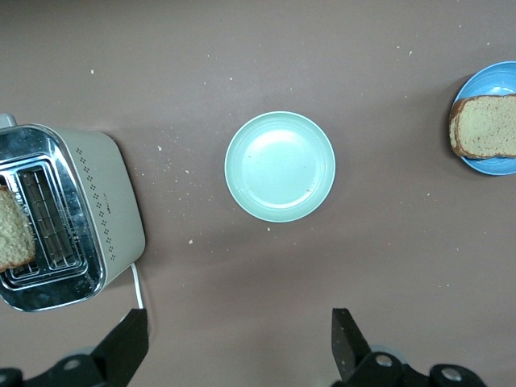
1. how far to the blue plate at (280, 157) from the fingertips
[A] 64.3 centimetres [B] 43.3 centimetres
B
2. how far to the toaster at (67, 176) from the fingertips
[A] 24.3 centimetres [B] 34.8 centimetres [C] 49.9 centimetres
B
